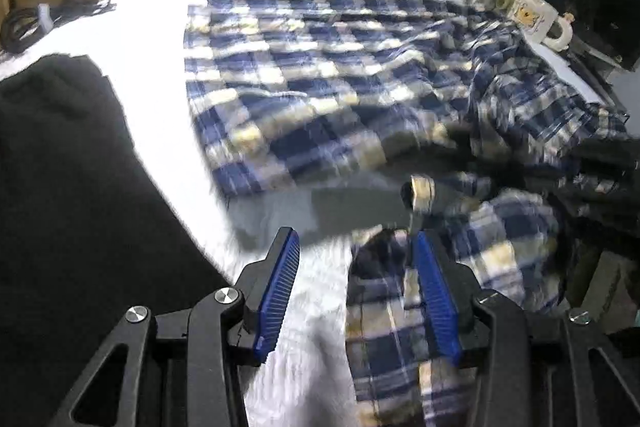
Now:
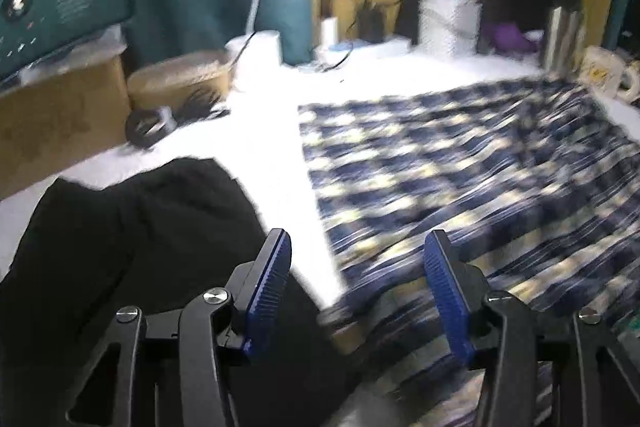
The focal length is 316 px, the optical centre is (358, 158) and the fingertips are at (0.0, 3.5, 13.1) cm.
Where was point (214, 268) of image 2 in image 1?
[60, 182]
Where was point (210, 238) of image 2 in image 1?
[59, 143]
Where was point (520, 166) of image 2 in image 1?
[438, 83]
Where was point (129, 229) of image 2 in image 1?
out of view
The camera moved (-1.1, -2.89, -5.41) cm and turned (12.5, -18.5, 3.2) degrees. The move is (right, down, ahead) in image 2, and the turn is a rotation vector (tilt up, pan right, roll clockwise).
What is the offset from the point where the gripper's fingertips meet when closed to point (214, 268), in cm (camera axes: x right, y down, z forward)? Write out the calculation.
In image 1: (60, 182)
Lens distortion: too large to triangulate
Depth ≈ 19.8 cm
Right of the camera ≈ -10.2 cm
Down from the camera ≈ 7.8 cm
From the fingertips = (right, down, depth) - fingertips = (-10.2, 7.8, 19.8) - (0.0, 3.5, 13.1) = (-10.2, 4.3, 6.7) cm
Between the fingers? no
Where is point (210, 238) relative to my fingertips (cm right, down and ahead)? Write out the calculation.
In image 1: (59, 143)
Lens distortion: too large to triangulate
Depth ≈ 21.6 cm
Right of the camera ≈ -11.3 cm
Down from the camera ≈ 6.1 cm
From the fingertips = (right, down, depth) - fingertips = (-11.3, 6.1, 21.6) - (0.0, 3.5, 13.1) = (-11.3, 2.6, 8.5) cm
Between the fingers? no
